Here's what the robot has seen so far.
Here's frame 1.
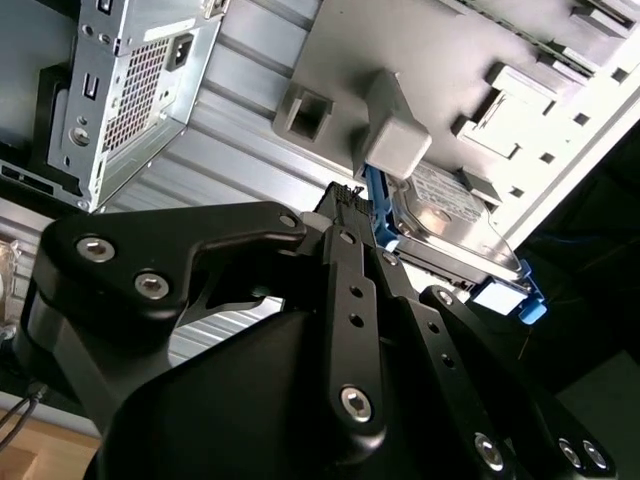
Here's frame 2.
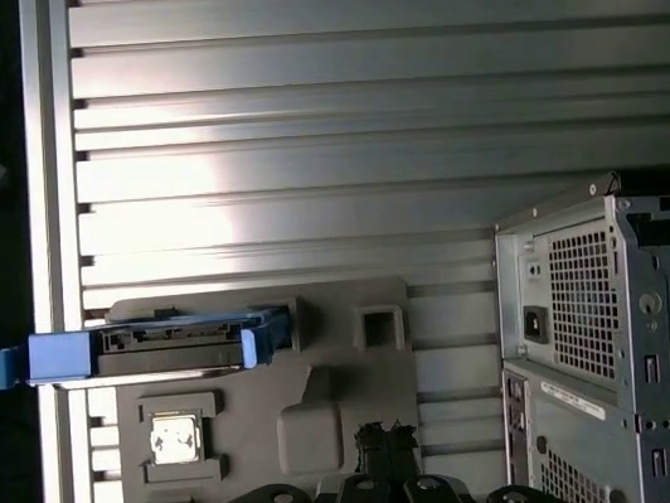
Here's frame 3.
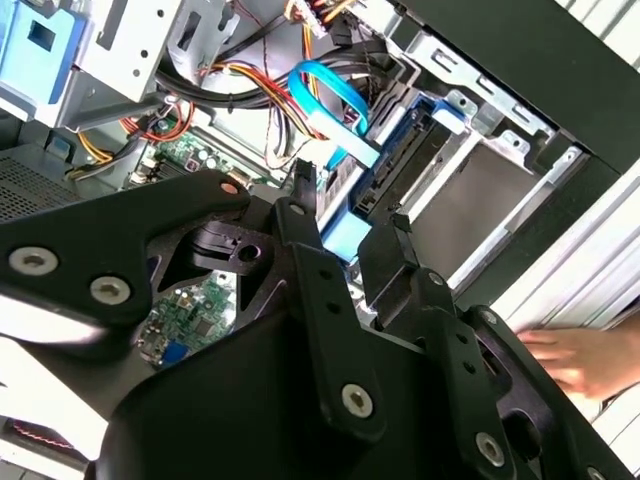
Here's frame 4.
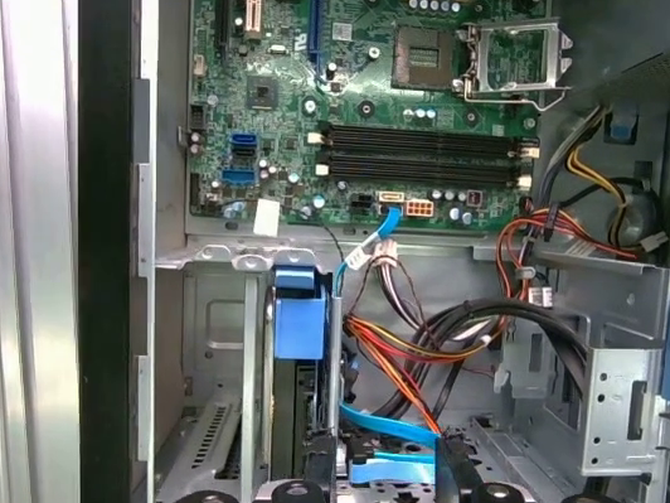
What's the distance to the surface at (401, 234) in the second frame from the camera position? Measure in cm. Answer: 37.1 centimetres.
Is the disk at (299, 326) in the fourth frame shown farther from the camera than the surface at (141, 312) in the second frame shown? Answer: Nope.
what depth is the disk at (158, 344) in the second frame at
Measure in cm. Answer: 21.5 centimetres.
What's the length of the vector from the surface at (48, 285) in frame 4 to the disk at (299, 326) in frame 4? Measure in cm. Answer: 24.4 centimetres.
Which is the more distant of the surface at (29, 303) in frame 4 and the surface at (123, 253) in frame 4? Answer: The surface at (29, 303) in frame 4.
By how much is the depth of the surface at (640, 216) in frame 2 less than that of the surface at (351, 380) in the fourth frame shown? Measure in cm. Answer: 15.5 centimetres.
